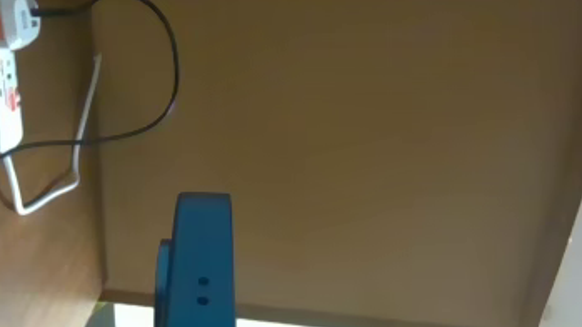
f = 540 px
Query: Checking: how far is pixel x=287, y=112 from my camera right now in millimeters? Reply in plain English.
Result: 882 mm, roughly.
Query: I want to know how far pixel x=559, y=5 is from the camera. Give it in millimeters. Reply in plain English.
Result: 844 mm or so.
Query: Compute the depth of pixel x=356, y=59 in camera coordinates. Give it in millimeters. Reply in plain English.
Result: Depth: 859 mm.
Query: Which sits further from the lens, pixel x=49, y=176 or pixel x=247, y=252? Reply in plain English.
Result: It's pixel x=247, y=252.
Query: More than 500 mm between the camera and pixel x=431, y=247? Reply YES or NO.
Result: YES
Query: Depth of pixel x=334, y=129 from the viewer in millimeters? Reply in plain English.
Result: Maybe 892 mm.
